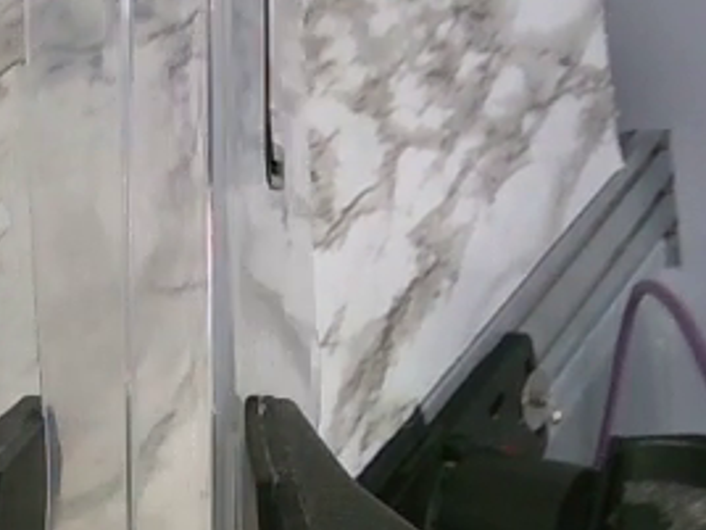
**Question:** Say the depth of the spot at pixel <657, 235>. Report lengths in centimetres.
**Answer:** roughly 66.6 centimeters

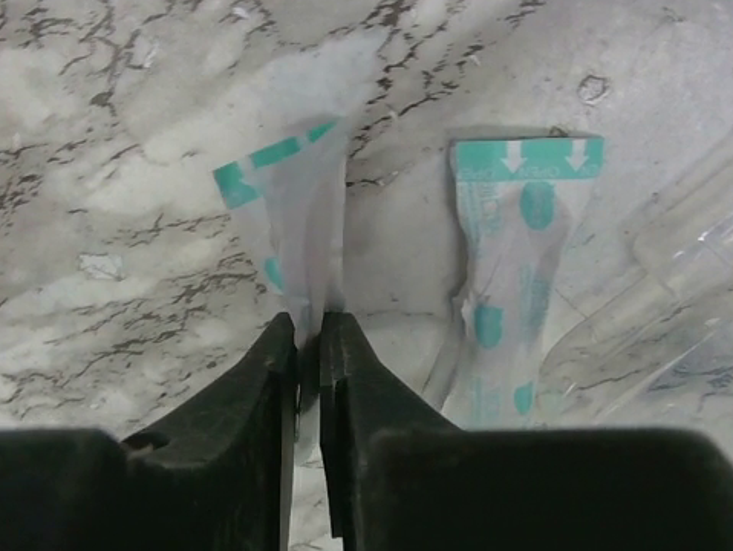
**Question:** Say the depth of the spot at pixel <34, 293>. Report lengths in centimetres.
**Answer:** roughly 15.4 centimeters

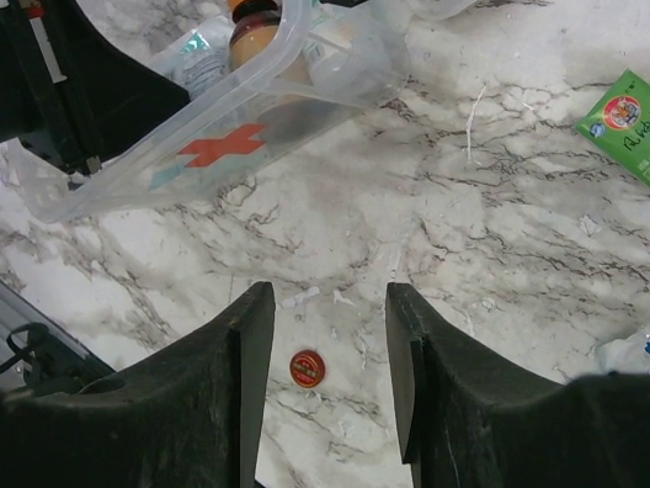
**Question:** Say the depth of the spot at pixel <465, 466>. Report lengths in centimetres.
**Answer:** roughly 5.8 centimeters

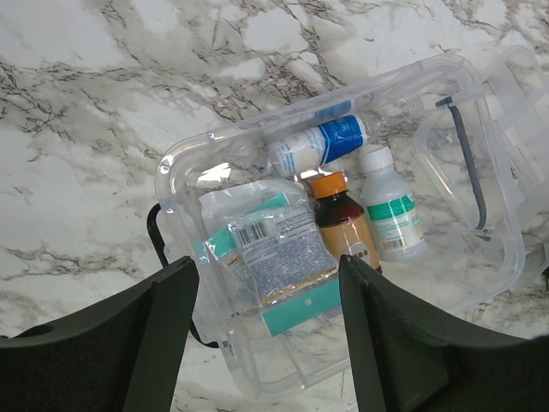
**Question:** Say the depth of the spot at pixel <176, 318>. Report lengths in centimetres.
**Answer:** roughly 11.8 centimeters

